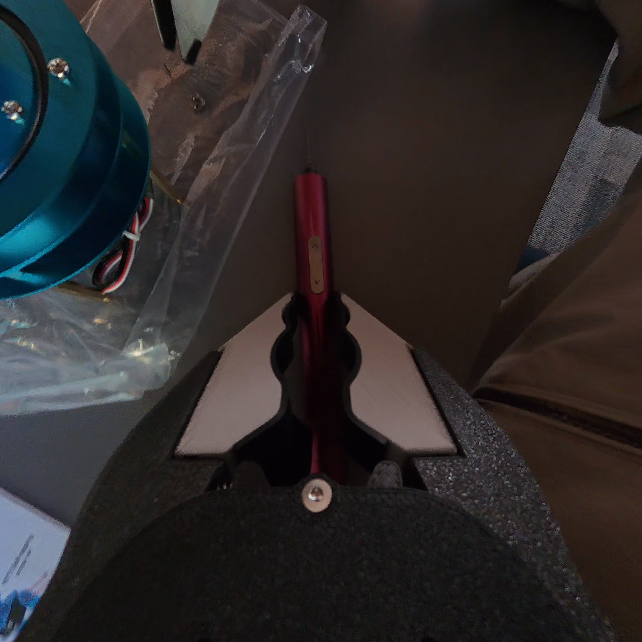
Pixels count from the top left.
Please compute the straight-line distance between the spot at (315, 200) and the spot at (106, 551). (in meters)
Looks like 0.151 m.
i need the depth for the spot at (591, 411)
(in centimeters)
13.3 cm.
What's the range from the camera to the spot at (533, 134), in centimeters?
Looks like 17.1 cm.
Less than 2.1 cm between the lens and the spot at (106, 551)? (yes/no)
no
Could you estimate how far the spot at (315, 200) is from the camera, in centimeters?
14.8 cm, roughly.
